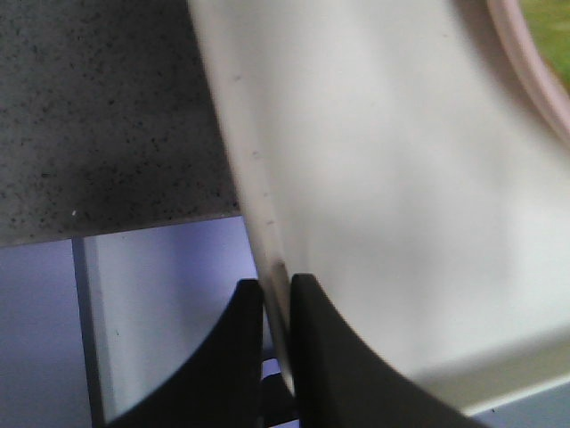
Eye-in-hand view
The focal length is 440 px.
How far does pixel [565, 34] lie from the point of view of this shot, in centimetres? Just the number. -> 12.8
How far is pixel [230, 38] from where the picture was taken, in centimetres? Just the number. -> 13.7
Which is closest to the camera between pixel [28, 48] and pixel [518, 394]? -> pixel [518, 394]
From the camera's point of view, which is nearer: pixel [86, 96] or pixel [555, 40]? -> pixel [555, 40]
